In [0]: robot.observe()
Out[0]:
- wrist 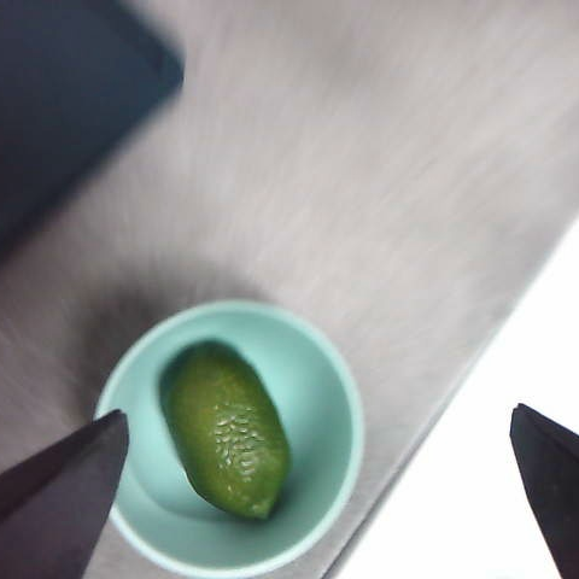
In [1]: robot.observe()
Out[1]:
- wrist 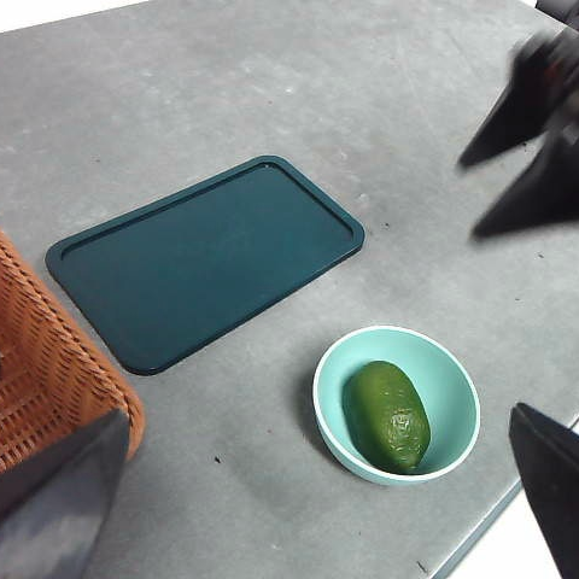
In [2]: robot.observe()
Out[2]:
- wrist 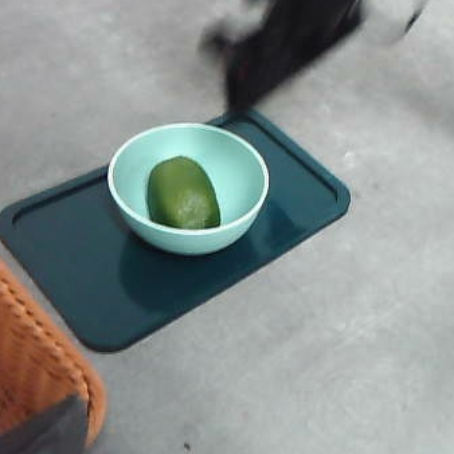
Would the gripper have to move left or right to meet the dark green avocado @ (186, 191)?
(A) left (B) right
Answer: A
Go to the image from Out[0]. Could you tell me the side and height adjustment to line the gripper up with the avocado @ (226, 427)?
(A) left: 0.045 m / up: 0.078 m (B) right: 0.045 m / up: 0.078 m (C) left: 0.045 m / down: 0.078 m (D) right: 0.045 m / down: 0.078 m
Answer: C
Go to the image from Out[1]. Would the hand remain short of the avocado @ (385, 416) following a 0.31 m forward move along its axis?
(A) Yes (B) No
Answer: B
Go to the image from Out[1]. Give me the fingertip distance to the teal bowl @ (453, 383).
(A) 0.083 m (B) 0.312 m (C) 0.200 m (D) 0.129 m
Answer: B
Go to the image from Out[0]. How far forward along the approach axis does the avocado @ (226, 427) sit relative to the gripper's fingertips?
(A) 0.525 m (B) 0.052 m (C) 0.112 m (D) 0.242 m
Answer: C
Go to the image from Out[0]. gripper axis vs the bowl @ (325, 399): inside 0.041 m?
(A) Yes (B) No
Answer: B
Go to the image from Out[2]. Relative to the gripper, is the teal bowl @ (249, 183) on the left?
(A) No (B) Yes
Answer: B
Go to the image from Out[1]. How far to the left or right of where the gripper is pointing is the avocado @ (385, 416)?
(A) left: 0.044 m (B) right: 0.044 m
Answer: B
